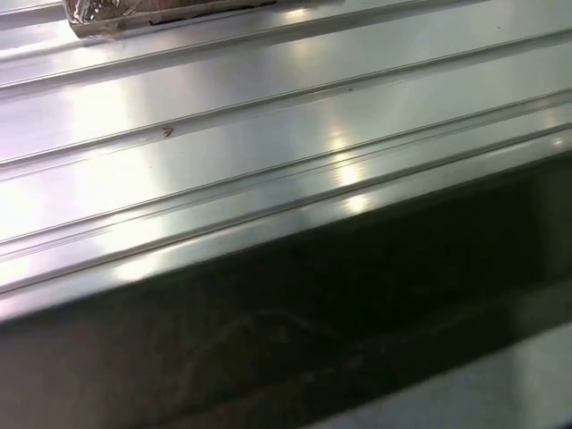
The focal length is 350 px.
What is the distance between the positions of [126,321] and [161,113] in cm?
11.3

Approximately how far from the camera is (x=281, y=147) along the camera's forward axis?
20.6 centimetres

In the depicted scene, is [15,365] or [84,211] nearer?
[15,365]

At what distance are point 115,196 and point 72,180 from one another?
24 millimetres

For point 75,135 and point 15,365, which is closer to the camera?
point 15,365

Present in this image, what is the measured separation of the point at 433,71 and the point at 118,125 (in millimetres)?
193

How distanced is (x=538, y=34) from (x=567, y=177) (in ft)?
0.33

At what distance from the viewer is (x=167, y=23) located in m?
0.20

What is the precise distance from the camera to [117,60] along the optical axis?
196 millimetres

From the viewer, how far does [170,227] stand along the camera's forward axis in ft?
0.63

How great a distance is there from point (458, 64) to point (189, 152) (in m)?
0.18

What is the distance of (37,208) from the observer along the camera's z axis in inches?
7.31

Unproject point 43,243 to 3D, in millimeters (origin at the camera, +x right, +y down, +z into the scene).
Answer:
(-128, 13, 184)

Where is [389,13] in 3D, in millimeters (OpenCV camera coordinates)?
(65, -128, 219)

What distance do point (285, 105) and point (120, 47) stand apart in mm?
98

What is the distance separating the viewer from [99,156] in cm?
19.4

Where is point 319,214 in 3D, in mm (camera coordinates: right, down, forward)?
(19, -2, 197)

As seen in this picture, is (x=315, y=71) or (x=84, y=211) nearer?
(x=84, y=211)

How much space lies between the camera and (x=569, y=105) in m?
0.23

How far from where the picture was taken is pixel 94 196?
191 millimetres

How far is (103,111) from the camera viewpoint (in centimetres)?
19.4
